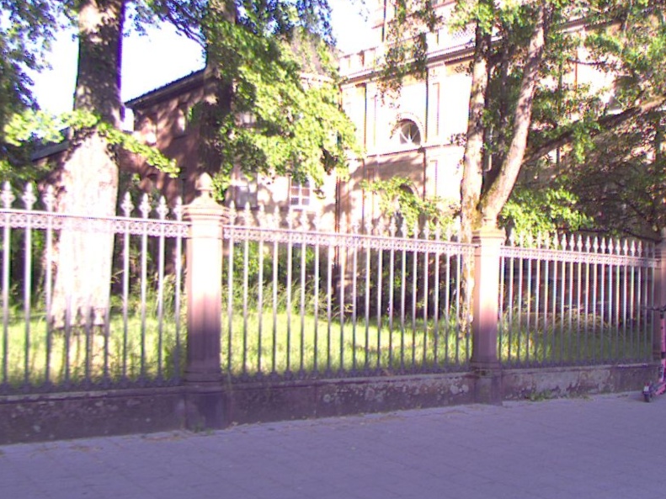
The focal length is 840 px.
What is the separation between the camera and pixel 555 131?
14389mm

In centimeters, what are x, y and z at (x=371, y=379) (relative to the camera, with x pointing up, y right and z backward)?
(-135, 42, -888)

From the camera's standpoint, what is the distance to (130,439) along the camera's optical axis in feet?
23.3

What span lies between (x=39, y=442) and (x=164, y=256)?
75.8 inches

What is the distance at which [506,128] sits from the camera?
1563 cm

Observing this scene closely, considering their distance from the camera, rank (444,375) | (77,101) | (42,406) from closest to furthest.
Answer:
(42,406)
(444,375)
(77,101)

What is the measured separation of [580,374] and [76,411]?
21.5 ft

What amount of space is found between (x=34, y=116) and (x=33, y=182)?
2.58m

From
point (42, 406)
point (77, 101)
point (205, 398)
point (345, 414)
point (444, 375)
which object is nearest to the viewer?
point (42, 406)

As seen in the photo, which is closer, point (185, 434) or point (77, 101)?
point (185, 434)

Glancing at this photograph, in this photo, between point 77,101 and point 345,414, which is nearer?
point 345,414

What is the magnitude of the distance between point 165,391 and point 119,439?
0.70 metres

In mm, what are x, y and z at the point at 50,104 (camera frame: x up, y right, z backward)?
(1567, -3199, -9862)

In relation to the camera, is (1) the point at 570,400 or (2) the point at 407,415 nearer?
(2) the point at 407,415

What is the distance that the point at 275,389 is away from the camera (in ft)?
27.1

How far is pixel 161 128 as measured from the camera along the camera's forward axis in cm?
3901

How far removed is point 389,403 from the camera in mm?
9041

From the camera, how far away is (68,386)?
23.9ft

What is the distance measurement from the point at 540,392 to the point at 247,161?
6187mm

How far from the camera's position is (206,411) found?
7.68 m

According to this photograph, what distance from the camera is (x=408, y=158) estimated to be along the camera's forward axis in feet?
104

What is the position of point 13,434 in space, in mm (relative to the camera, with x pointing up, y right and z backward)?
(-1451, -2581, -6896)

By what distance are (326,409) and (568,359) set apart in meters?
5.35
